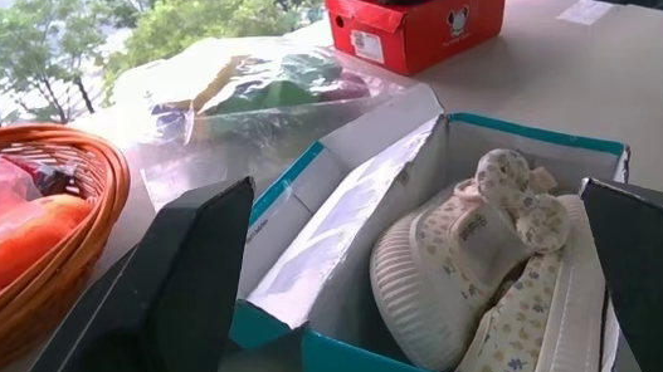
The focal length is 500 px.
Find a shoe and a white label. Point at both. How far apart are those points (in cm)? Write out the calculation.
Shoe: at (442, 262), depth ≈ 27.2 cm
White label: at (366, 43), depth ≈ 55.1 cm
Difference in the image plane ≈ 19.4 cm
Depth difference = 55.1 - 27.2 = 27.9 cm
Total distance = √(difference in the image plane² + depth difference²) = √(19.4² + 27.9²) = 34.0 cm
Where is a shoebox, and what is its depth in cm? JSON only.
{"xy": [405, 39], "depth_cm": 52.8}
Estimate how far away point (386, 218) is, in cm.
30.4
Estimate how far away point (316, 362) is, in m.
0.235
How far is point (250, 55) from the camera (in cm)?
44.3
